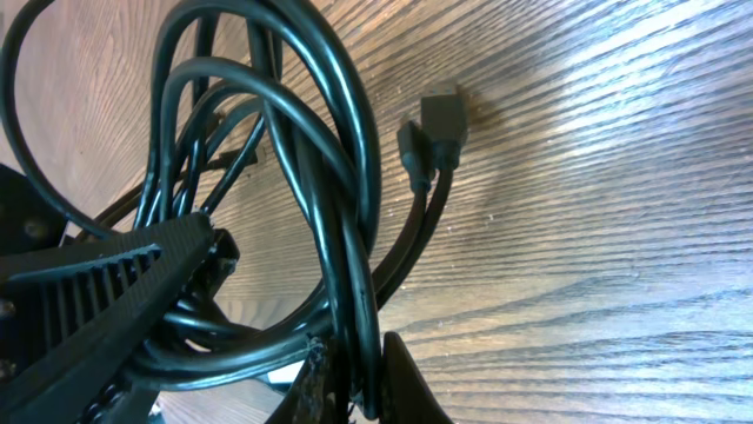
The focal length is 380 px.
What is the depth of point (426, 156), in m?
0.134
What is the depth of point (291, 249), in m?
0.268
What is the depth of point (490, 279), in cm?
17.1
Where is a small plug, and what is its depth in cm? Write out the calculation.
Pixel: (442, 107)
Opposite edges: (421, 126), (466, 126)
Size in the image = 466 - 421 = 45 px
Actual size ≈ 1.6 cm
Depth = focal length * actual size / size in the image = 380 * 1.6 / 45 = 13.5 cm
